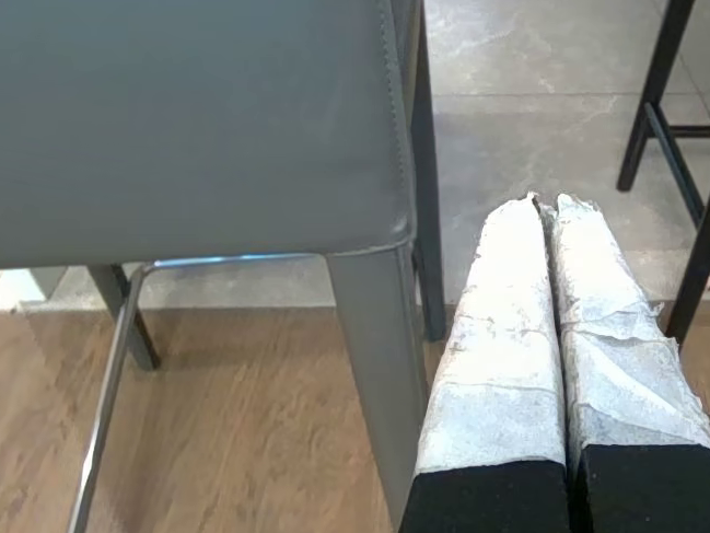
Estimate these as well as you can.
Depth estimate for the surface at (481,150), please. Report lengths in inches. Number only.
52.9
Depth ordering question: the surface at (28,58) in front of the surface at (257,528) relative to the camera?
Yes
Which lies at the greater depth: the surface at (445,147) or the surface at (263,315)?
surface at (445,147)
